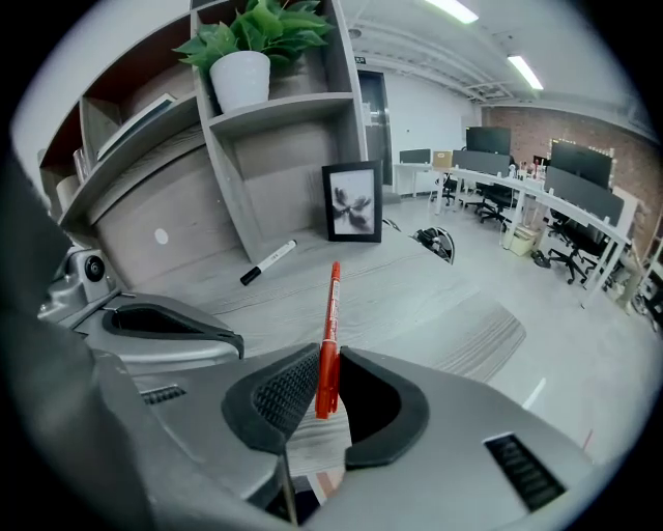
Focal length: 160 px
1. Of the surface at (362, 339) and the tabletop at (393, 290), is the latter farther from the camera? Reply YES or NO.
YES
2. Of the surface at (371, 134) and the surface at (236, 152), is the latter farther from the camera? Reply YES or NO.
NO
3. Of the surface at (317, 358) and the surface at (324, 139), is the latter farther from the camera? Reply YES or NO.
YES
